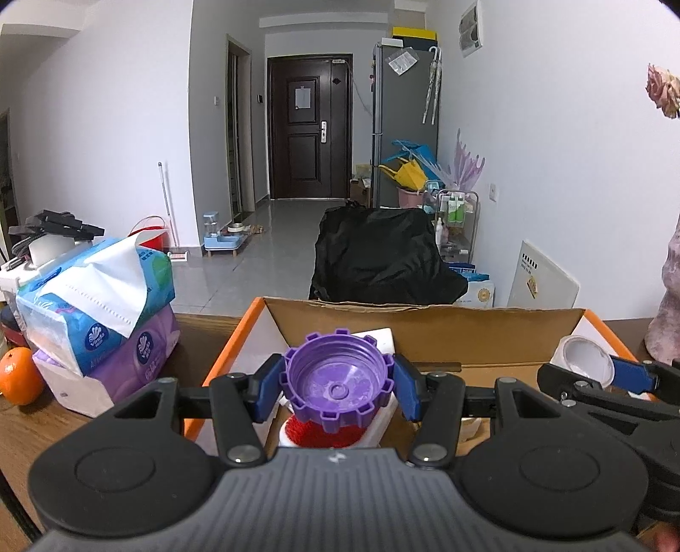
Prompt: how far away is the purple cap at (337,382) from the camera in this shot
Response: 0.15 m

Prompt: I want to know how far the spot at pixel (303,221) is from the dark door at (307,131).
Response: 1.58 m

Prompt: Looking at this photo, what's the depth of the dark door at (307,131)?
Response: 4.01 m

Prompt: what is distance of the box stand stacked tissue packs at (98,306) to the camera
Response: 0.19 m

Prompt: Report the depth value at the spot at pixel (399,161).
Response: 2.39 m

